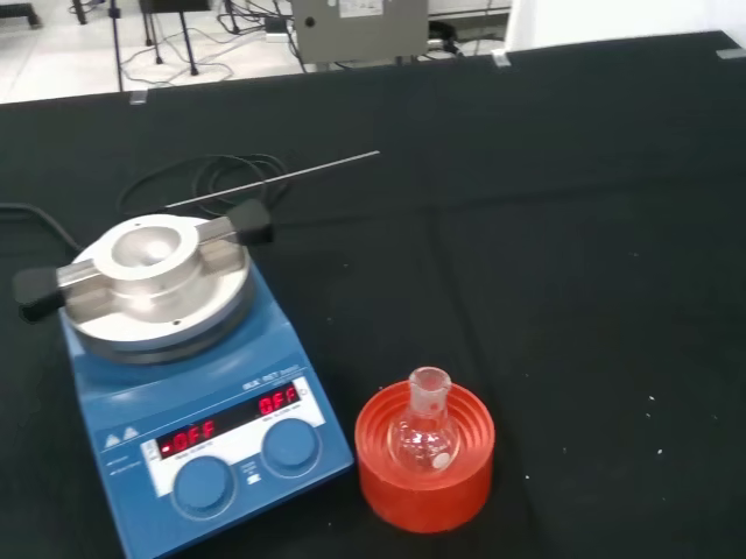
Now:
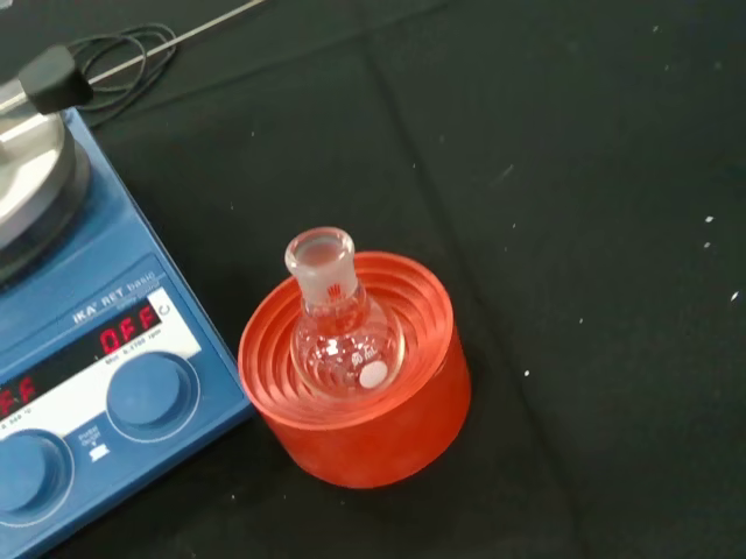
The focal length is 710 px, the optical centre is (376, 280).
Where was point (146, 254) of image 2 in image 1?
[294, 352]
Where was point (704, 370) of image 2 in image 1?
[636, 496]
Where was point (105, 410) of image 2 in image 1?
[260, 452]
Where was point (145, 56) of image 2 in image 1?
[263, 183]
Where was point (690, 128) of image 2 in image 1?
[649, 333]
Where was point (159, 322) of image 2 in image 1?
[299, 399]
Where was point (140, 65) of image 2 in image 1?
[260, 191]
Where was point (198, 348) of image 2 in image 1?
[323, 421]
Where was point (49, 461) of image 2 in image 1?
[226, 480]
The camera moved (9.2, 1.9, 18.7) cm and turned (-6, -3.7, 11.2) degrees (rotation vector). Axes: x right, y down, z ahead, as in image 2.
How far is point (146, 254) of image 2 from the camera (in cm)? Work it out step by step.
In image 1: (294, 352)
Lens distortion: small
With the camera's turn undone = (294, 352) rotated by (6, 3.7, -11.2) degrees = (348, 288)
Disparity in x = 348 − 146 = 202 px
Pixels from centre = 348 − 376 = -28 px
Depth = (focal length × move right − pixels from centre × move ahead) / disparity = (710 × 9.2 − (-28) × 18.7) / 202 = (6532 − (-523.6)) / 202 = 7055.6 / 202 = 34.9 cm
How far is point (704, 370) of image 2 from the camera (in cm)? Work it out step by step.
In image 1: (636, 496)
Lens distortion: small
With the camera's turn undone = (636, 496) rotated by (6, 3.7, -11.2) degrees = (713, 363)
Disparity in x = 713 − 704 = 9 px, too small to triangulate
Depth ≈ 30.4 cm
